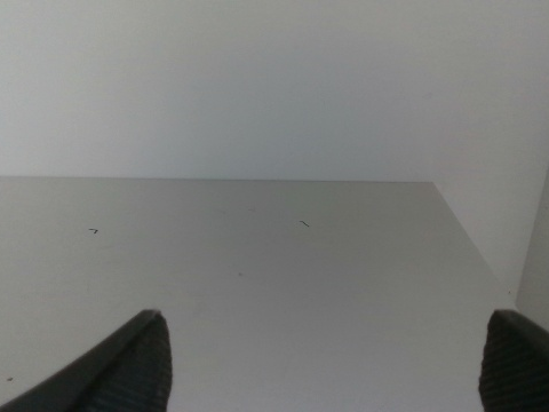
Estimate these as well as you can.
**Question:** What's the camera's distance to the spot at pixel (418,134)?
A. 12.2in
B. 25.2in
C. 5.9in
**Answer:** B

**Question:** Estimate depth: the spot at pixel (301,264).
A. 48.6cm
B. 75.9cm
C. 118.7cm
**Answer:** A

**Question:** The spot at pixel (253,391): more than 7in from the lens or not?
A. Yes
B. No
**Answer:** A

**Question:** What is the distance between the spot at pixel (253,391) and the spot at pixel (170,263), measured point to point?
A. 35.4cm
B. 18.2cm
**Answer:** B

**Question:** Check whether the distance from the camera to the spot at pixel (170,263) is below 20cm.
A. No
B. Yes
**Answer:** A

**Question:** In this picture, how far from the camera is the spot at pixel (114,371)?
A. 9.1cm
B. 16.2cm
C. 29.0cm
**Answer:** A

